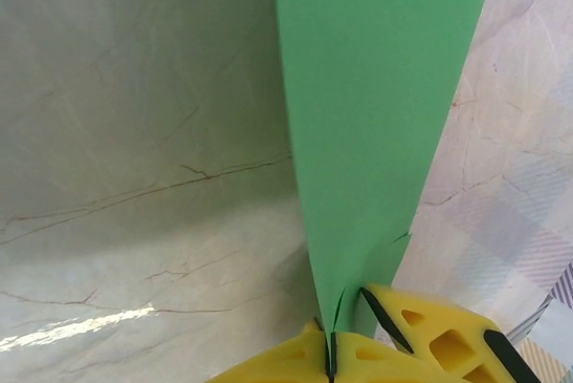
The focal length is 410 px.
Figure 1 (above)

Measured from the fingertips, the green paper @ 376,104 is 6.8 cm away.
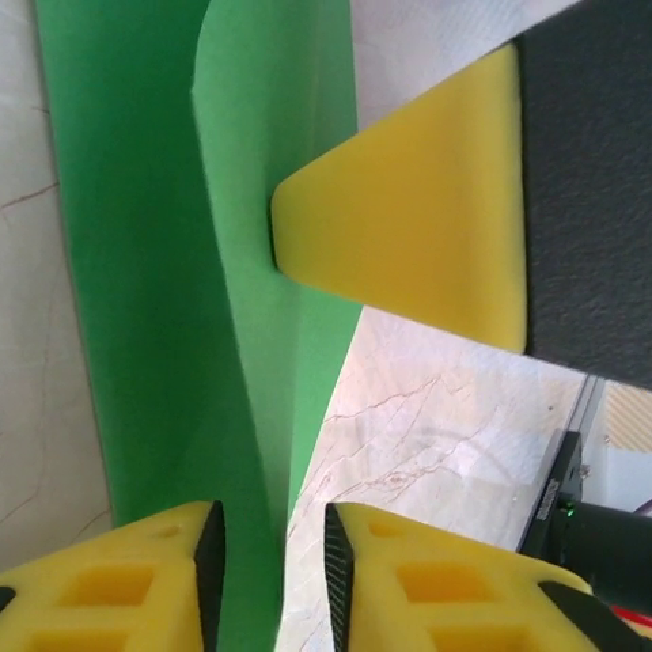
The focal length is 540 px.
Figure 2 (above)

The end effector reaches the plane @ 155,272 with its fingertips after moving 1.9 cm left, 4.3 cm up and 1.4 cm forward.
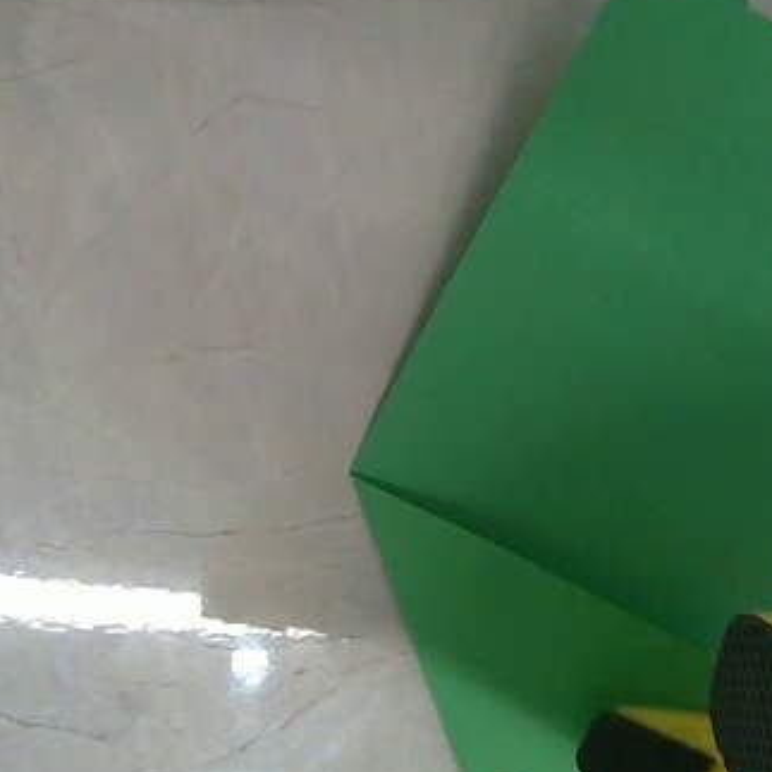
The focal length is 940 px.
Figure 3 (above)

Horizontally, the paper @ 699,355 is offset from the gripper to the right.
